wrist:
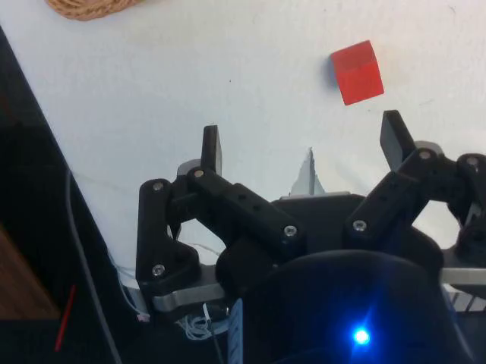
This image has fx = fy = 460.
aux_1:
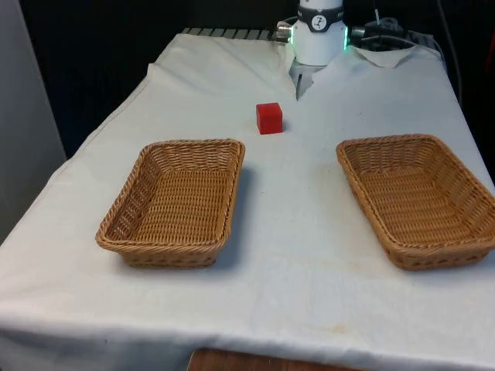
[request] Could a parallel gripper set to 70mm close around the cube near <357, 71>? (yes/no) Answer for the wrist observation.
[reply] yes
